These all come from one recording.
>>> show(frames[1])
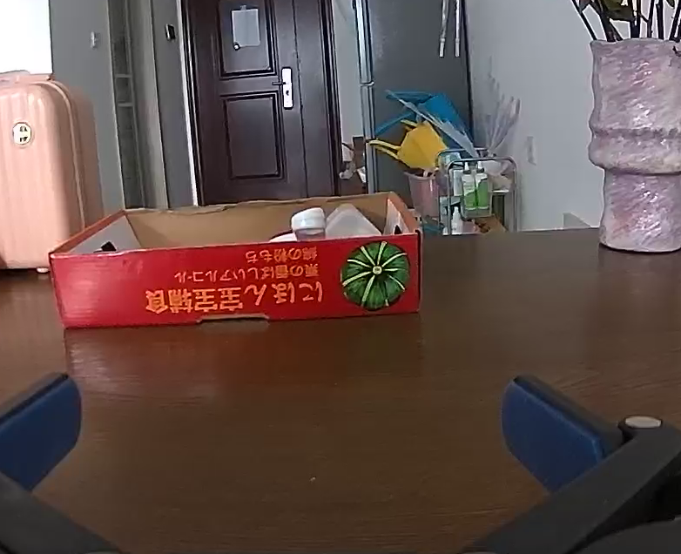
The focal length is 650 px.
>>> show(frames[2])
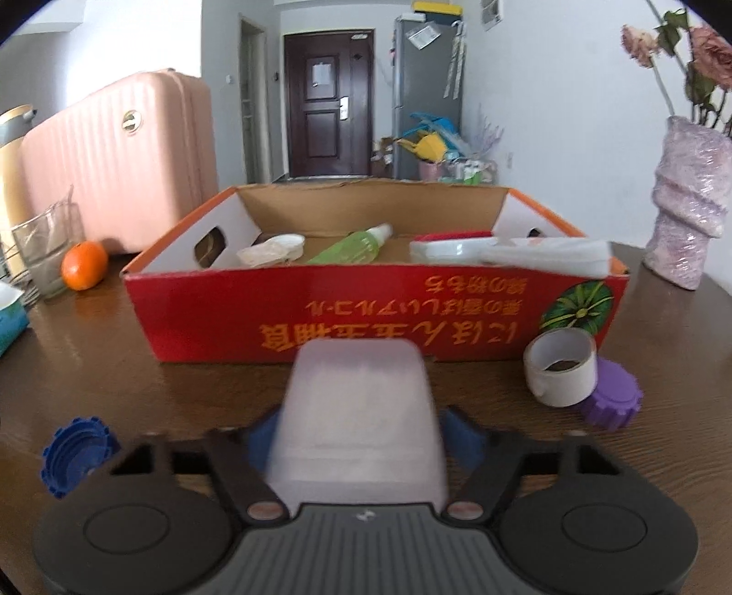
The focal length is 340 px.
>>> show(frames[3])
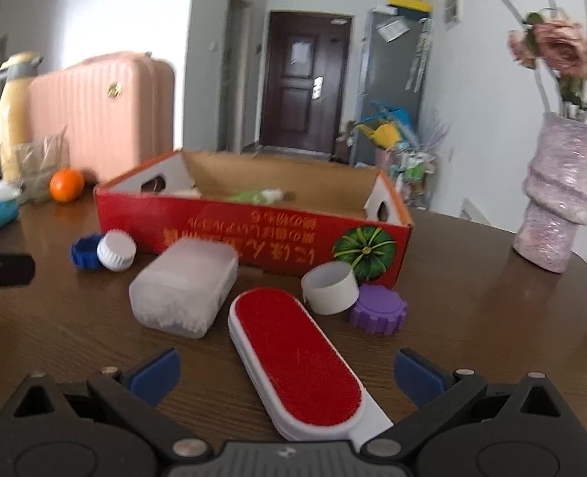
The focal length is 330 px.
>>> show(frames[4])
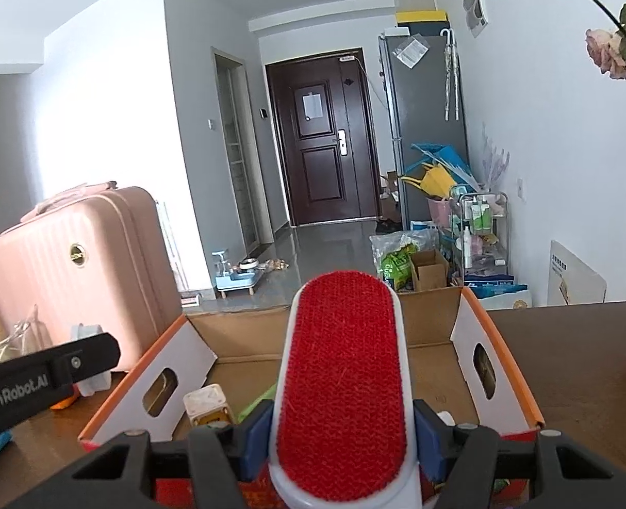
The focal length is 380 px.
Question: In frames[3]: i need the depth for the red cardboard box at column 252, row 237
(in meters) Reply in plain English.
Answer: It's roughly 0.31 metres from the lens.

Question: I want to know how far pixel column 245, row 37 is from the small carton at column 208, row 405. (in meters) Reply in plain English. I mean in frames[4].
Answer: Roughly 4.52 metres.

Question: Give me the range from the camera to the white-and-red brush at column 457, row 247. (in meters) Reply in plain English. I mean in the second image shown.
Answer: Roughly 0.21 metres.

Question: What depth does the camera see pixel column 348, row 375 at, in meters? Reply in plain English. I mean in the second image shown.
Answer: Approximately 0.14 metres.

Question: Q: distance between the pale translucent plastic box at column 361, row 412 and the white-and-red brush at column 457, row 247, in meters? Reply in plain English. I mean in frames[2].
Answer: Somewhere around 0.14 metres.

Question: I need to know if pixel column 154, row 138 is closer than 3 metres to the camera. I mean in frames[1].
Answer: No

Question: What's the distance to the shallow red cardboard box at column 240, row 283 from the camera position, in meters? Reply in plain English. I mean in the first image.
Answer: Looks like 0.55 metres.

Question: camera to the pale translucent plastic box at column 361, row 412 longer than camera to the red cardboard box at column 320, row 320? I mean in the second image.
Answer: No

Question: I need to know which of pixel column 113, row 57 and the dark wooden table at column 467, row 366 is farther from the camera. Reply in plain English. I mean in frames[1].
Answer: Pixel column 113, row 57 is more distant.

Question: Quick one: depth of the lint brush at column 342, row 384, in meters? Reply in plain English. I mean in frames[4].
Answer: I'd say 0.13 metres.

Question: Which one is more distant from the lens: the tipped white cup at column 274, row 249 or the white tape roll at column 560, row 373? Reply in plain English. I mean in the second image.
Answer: The more distant is the tipped white cup.

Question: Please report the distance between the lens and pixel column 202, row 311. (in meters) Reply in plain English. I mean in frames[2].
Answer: Estimated at 0.18 metres.

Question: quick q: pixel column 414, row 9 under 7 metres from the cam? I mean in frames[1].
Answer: Yes

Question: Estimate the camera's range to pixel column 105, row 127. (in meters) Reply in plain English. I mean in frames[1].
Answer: 3.50 metres.

